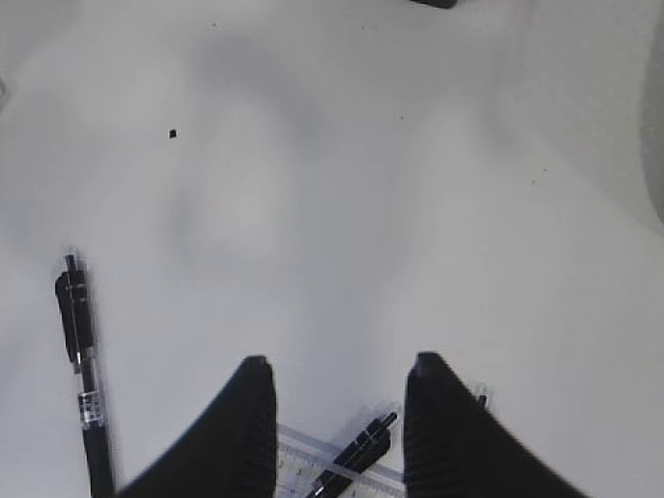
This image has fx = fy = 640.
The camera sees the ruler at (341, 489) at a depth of 33.6 centimetres.
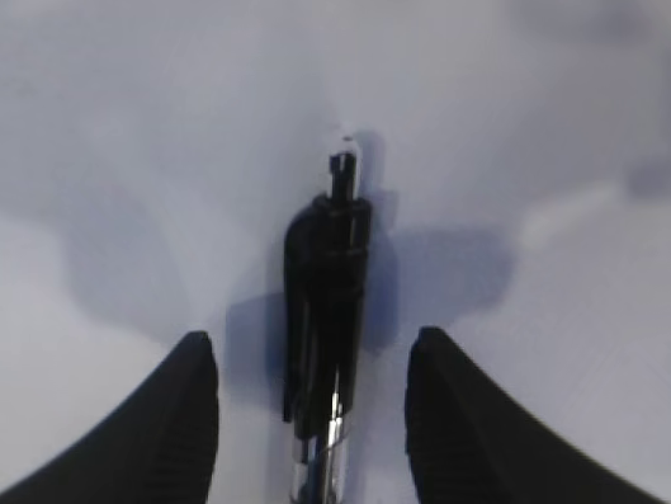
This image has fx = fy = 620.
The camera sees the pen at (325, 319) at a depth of 11.9 centimetres.
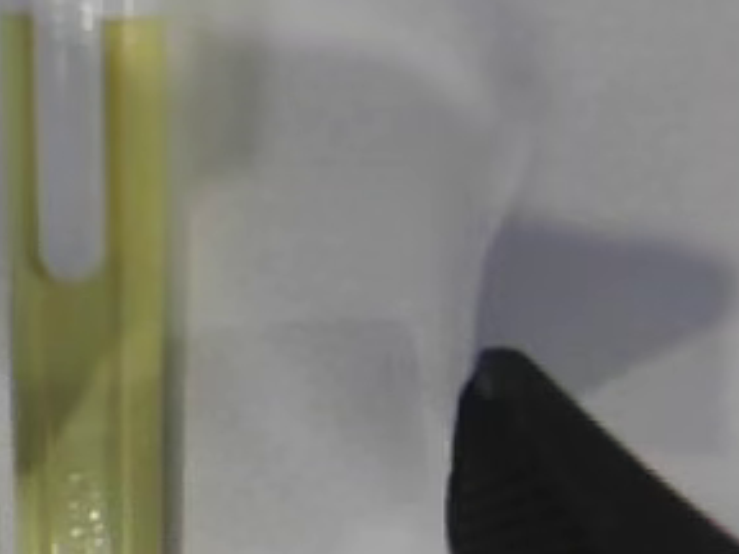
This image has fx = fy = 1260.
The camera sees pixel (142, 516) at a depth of 13.7 centimetres.
